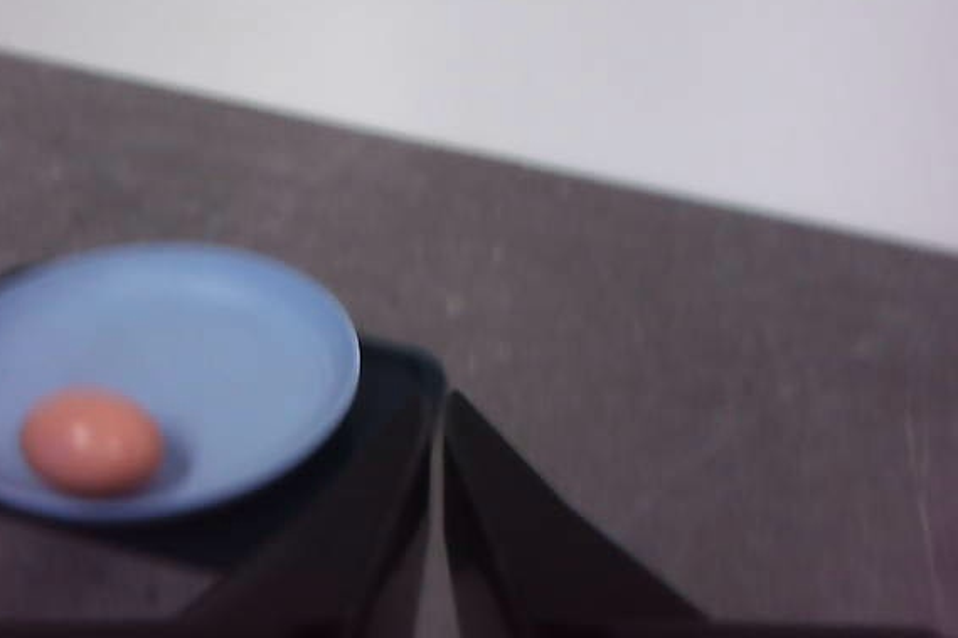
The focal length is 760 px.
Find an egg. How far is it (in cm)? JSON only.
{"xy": [88, 440], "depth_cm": 30.6}
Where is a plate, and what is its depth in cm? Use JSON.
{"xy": [226, 342], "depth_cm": 42.7}
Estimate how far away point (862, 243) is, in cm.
69.4
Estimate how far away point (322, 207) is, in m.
0.61
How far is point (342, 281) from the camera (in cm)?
51.6
